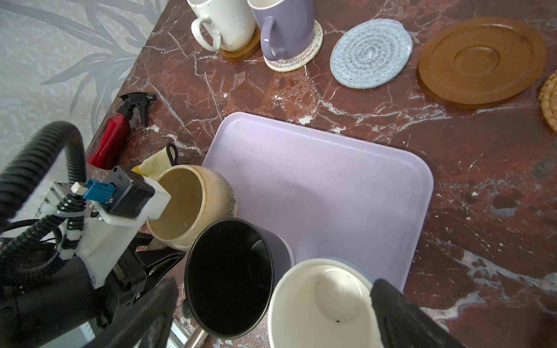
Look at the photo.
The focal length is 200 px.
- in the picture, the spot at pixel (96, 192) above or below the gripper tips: above
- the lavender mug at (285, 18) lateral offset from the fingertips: 2.3cm to the right
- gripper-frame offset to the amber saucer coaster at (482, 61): 24.5cm to the right, 9.6cm up and 19.2cm forward
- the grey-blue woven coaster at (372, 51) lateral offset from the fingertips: 14.8cm to the right
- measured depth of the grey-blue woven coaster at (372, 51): 27.9cm
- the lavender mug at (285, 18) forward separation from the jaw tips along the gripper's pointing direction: 26.7cm
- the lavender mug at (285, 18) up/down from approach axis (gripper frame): 14.6cm up
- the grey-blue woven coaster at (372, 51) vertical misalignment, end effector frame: 10.9cm up
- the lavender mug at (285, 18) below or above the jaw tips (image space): above
